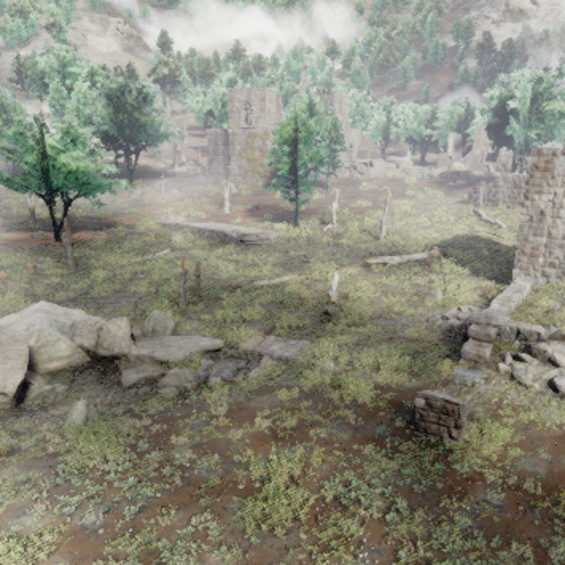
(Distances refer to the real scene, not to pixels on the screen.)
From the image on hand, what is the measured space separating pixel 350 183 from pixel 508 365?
50.7m

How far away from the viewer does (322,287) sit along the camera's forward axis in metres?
27.4

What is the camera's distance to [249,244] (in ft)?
135

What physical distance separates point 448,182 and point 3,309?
45.4m

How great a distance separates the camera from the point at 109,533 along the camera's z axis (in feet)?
33.4

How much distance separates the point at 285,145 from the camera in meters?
45.4

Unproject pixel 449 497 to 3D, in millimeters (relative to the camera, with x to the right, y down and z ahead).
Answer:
(3789, 4870, 10595)

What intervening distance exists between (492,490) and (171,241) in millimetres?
38938

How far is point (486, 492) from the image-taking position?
10.6 meters

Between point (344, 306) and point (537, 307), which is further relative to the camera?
point (344, 306)

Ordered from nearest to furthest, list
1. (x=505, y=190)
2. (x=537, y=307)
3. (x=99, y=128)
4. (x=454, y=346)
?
(x=454, y=346), (x=537, y=307), (x=505, y=190), (x=99, y=128)

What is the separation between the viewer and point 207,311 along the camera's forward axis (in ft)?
83.6

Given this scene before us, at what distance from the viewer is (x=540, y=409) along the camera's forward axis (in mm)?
13159

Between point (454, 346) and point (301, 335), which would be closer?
point (454, 346)

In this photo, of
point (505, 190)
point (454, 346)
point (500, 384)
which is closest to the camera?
point (500, 384)

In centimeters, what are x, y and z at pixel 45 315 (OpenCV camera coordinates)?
(-930, 153, 2208)

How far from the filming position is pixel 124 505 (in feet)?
35.4

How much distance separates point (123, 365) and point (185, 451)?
8.49m

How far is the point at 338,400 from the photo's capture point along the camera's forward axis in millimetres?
14368

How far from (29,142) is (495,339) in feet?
135

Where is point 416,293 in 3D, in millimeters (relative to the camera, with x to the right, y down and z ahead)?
(6885, 592, 25563)

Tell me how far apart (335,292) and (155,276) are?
13416mm

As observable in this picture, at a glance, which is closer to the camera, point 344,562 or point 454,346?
point 344,562
